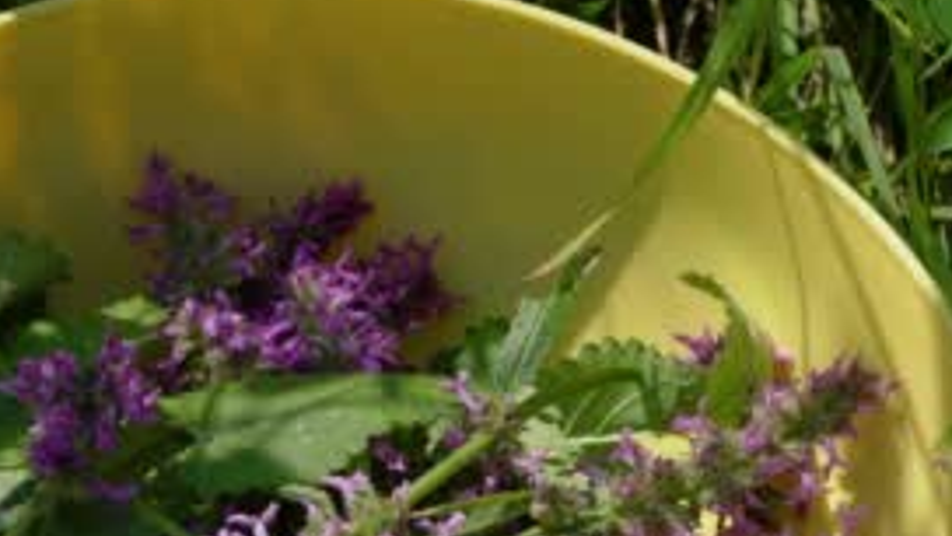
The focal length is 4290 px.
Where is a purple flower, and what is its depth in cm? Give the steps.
Location: (278, 282)
Edge pixels: (131, 236), (439, 317)
Apparent span = √((439 - 131)² + (317 - 236)²) = 318 px
Real span ≈ 6.2 cm
Distance from the camera = focal length · real span / apparent span = 4290 · 6.2 / 318 = 83.6 cm
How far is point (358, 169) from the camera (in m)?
0.87
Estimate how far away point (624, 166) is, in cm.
84.9
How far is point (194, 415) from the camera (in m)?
0.80
